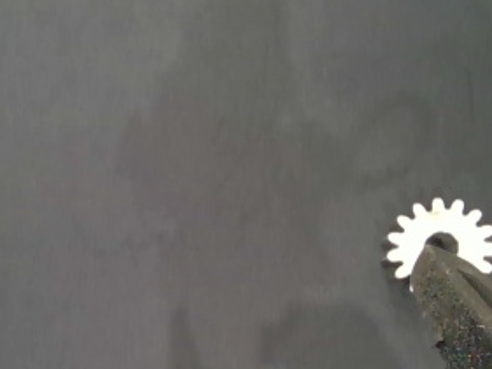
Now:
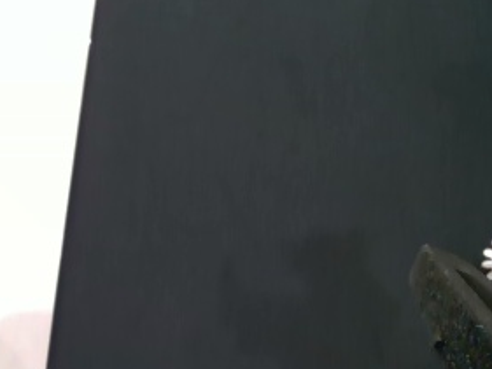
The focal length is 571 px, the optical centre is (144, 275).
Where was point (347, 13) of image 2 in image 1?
out of view
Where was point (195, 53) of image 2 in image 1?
out of view
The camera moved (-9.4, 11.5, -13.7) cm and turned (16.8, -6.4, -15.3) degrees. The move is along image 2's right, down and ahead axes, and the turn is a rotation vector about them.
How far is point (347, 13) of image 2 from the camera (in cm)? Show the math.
Same point in image 1: out of view, so can't triangulate
Depth ≈ 55.6 cm
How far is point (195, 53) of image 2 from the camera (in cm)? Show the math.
Same point in image 1: out of view, so can't triangulate
Depth ≈ 59.7 cm
